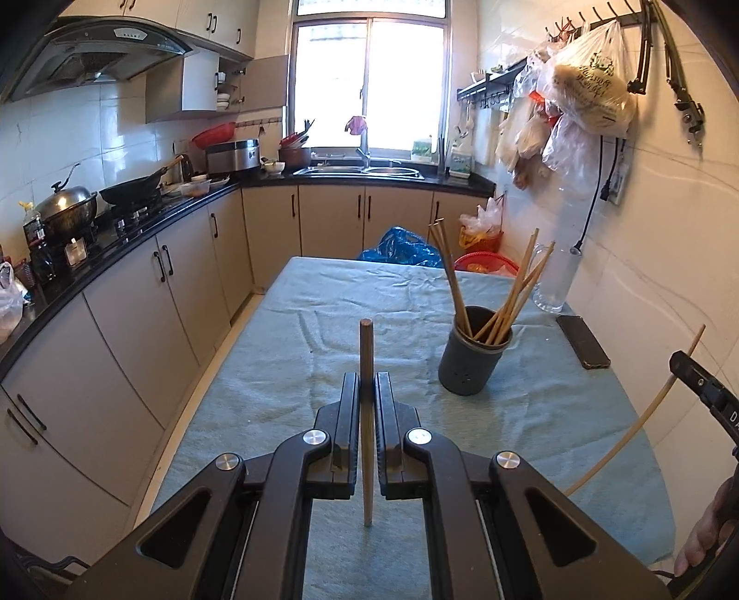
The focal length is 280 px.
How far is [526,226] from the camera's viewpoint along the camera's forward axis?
1.02 metres

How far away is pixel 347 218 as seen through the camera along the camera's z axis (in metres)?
1.52

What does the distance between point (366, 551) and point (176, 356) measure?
1.15 metres

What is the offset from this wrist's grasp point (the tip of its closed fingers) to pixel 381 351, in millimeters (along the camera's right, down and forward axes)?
(22, 34, 308)

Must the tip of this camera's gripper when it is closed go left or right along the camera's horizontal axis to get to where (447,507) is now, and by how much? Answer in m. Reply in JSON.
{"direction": "right", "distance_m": 0.018}

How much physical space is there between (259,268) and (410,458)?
72.30 inches

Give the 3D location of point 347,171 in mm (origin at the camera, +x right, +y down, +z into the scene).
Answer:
(-120, -822, 1573)

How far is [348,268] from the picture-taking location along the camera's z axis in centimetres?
65.9

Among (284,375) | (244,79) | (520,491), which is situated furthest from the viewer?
(244,79)

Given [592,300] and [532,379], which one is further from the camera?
[592,300]

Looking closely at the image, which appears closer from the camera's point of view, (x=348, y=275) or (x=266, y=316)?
(x=266, y=316)

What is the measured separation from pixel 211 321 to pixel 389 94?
1.89 m

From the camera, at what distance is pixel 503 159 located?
1028 mm

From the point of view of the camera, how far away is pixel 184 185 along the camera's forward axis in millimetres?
1144

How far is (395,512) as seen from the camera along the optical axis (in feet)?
0.77

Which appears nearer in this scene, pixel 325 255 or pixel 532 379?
pixel 532 379

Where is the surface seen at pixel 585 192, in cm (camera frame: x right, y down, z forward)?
(61.6, -32.7, 57.8)

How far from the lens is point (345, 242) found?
1600 millimetres

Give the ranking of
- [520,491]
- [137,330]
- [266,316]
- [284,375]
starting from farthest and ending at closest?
[137,330]
[266,316]
[284,375]
[520,491]

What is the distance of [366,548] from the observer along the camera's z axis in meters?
0.20

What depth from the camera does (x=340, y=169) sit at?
165.1cm

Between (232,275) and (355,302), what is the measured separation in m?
1.23

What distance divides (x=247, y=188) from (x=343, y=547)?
1676 mm

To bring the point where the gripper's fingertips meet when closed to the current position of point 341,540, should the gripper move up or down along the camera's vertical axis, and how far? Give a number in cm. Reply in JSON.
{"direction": "down", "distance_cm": 18.9}

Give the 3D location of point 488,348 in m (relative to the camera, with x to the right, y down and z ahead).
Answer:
(0.144, 0.049, 0.315)

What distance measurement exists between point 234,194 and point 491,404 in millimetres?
1573

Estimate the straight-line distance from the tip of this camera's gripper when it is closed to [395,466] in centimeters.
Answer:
6.2
